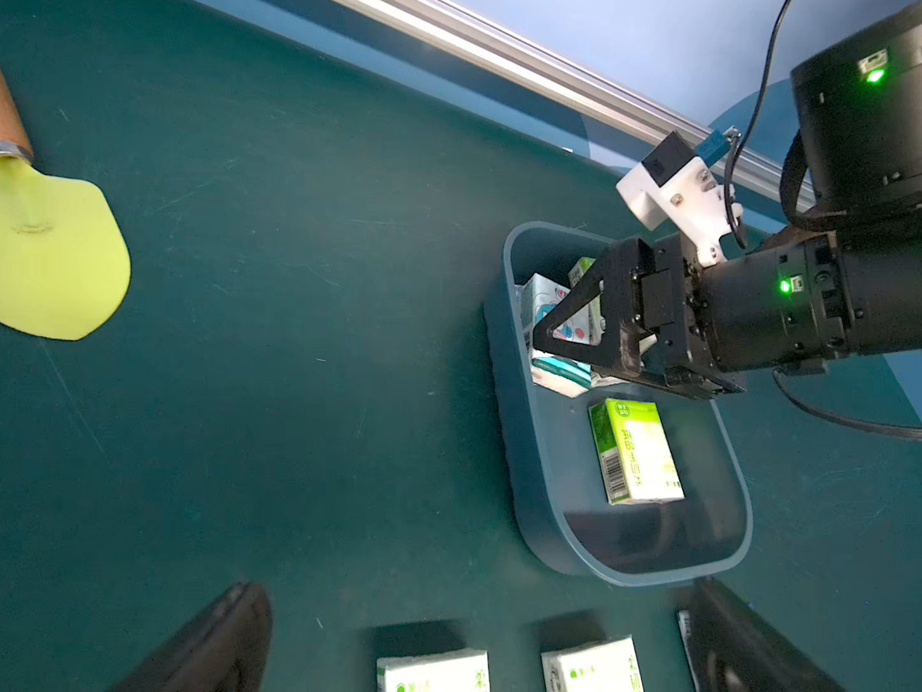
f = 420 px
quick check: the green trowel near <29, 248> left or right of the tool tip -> left
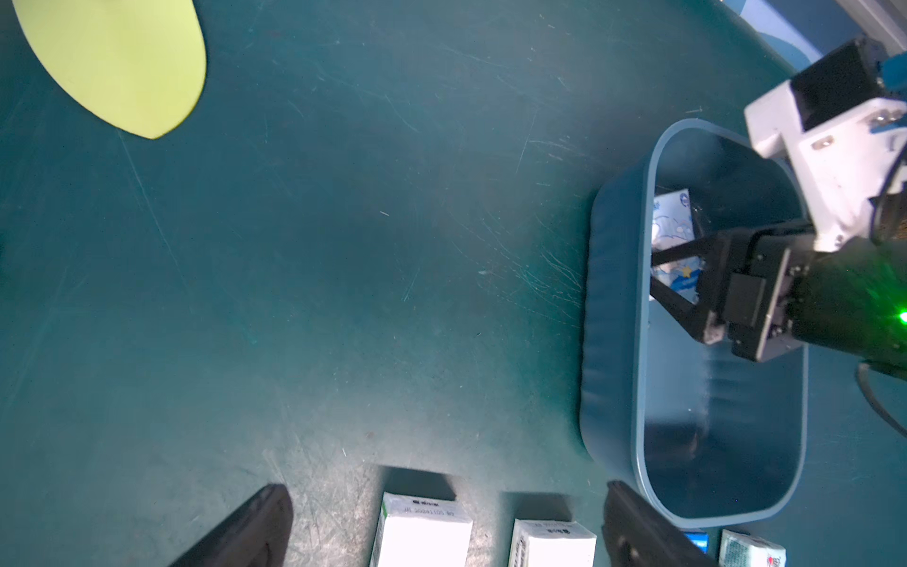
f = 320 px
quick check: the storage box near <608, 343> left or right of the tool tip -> right
